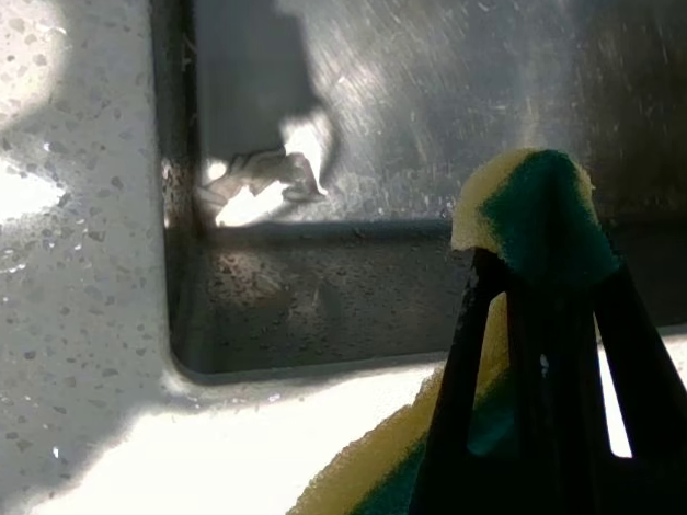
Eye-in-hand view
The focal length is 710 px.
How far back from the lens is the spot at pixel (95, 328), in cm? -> about 26.6cm
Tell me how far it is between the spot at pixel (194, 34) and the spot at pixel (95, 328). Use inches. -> about 9.8in
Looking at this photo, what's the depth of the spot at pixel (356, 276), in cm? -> about 40.6cm
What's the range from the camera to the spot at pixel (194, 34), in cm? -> about 45.5cm
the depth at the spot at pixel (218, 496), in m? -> about 0.286m
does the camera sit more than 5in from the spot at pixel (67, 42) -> yes
